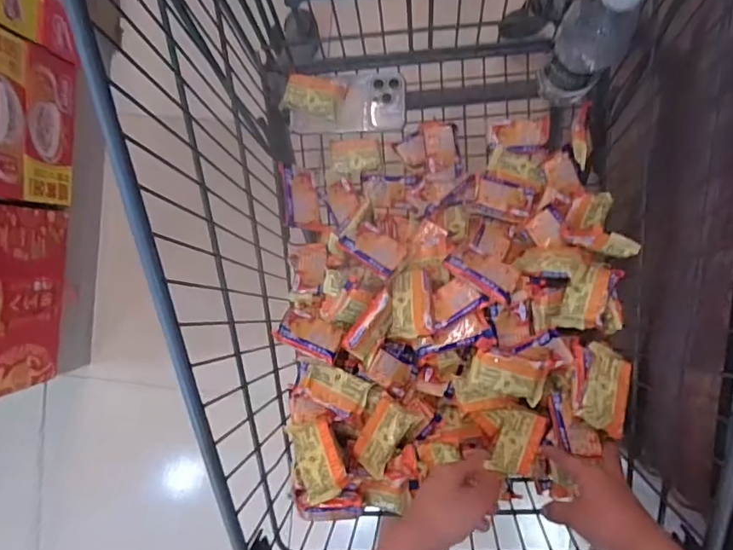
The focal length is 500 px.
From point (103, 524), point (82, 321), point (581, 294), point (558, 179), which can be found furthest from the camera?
point (103, 524)

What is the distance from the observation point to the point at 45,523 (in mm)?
1288

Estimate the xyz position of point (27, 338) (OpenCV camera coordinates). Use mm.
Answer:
(-639, 119, 960)

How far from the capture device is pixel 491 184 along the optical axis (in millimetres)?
577

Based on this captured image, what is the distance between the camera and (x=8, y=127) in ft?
2.801

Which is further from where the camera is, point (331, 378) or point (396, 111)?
point (396, 111)

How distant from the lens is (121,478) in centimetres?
140.4

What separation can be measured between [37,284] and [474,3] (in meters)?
0.963

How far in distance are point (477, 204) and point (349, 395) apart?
0.846 feet

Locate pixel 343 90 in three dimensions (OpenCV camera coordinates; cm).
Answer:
(-2.8, -22.8, 62.8)

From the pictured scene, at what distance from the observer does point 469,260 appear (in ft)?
1.720

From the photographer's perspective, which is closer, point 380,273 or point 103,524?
point 380,273

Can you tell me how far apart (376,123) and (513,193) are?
0.192 m

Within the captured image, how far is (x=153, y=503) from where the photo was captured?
1504 mm

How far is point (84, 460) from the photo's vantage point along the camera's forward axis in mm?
1298

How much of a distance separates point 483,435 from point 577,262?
0.226 metres

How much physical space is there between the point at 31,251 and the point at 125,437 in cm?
63.5

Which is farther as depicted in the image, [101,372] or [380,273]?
[101,372]

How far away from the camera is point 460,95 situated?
2.103ft

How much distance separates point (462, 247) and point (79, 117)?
0.869 metres

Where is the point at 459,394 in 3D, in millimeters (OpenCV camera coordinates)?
(105, 133, 560)

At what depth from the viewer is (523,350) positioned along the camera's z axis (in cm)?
52.5

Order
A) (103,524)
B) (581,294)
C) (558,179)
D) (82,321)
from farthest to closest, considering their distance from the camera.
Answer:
(103,524) → (82,321) → (558,179) → (581,294)
